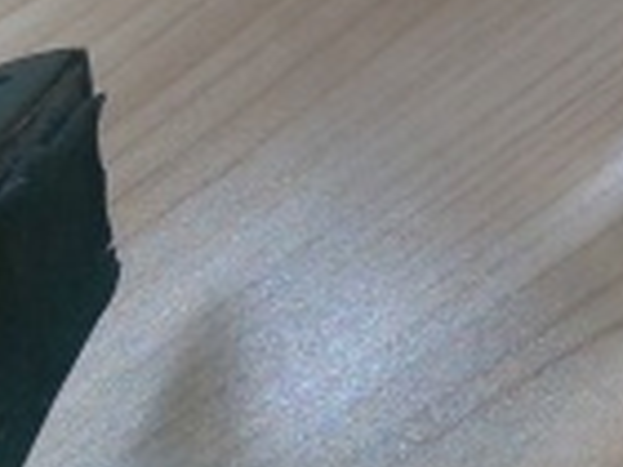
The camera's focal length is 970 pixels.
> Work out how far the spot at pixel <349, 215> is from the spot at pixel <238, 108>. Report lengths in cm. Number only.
2.4
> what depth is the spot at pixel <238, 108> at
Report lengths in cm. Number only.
14.4
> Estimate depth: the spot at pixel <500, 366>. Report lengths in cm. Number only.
12.6
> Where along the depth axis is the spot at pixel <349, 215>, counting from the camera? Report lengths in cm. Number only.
13.6
